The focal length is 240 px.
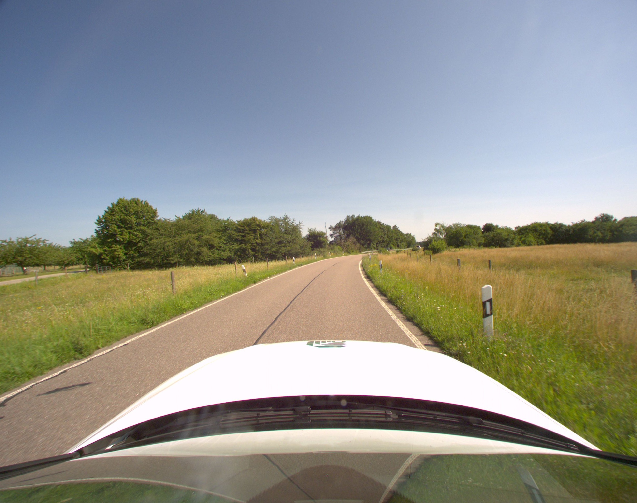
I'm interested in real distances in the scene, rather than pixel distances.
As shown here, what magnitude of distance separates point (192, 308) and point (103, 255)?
156 ft

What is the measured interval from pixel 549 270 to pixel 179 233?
47756 millimetres

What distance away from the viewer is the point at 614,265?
16.5 meters

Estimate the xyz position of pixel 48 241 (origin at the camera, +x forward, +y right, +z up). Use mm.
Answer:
(38309, -44158, 1376)

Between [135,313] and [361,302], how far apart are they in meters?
5.91

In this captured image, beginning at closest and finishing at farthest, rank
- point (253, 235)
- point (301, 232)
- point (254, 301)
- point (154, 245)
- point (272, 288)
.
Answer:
point (254, 301) → point (272, 288) → point (154, 245) → point (253, 235) → point (301, 232)

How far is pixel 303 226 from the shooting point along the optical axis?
53806mm

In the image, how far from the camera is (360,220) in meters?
77.7

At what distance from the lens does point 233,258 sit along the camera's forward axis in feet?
155

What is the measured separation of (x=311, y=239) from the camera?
64.4 meters

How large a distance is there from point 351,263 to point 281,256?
91.9 ft

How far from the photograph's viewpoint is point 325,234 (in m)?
61.1

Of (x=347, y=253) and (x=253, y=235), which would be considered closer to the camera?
(x=253, y=235)

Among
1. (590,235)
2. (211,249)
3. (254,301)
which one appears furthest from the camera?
(590,235)

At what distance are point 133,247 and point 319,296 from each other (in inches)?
1747

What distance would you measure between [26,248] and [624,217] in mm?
148435

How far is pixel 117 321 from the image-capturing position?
527 cm

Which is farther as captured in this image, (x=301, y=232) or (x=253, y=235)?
(x=301, y=232)

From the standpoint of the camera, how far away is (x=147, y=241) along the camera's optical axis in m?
38.7

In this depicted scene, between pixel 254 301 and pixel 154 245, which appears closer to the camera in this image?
pixel 254 301

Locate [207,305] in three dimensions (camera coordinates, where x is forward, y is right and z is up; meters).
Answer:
(7.66, -3.70, -1.76)

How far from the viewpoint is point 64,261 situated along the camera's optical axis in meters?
48.7

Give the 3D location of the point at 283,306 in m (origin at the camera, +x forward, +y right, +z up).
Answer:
(6.58, -1.09, -1.54)
